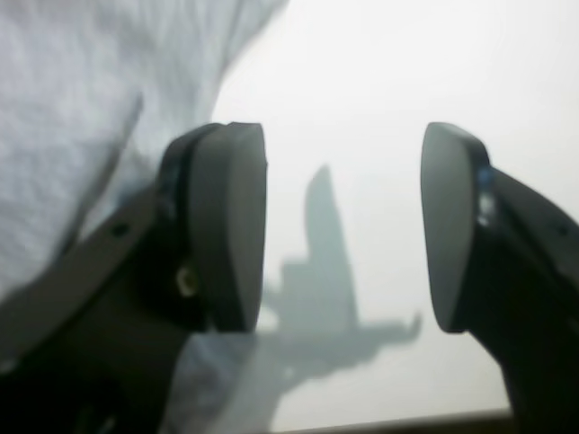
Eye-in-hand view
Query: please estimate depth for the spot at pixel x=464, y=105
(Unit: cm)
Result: 22 centimeters
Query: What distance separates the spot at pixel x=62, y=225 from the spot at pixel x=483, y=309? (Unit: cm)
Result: 14 centimeters
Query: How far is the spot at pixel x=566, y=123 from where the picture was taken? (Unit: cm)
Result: 22 centimeters
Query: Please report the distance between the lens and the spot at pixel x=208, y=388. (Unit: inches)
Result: 9 inches
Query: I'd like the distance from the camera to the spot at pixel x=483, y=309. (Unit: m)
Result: 0.09 meters
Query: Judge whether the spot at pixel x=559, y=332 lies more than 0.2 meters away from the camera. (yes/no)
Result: no
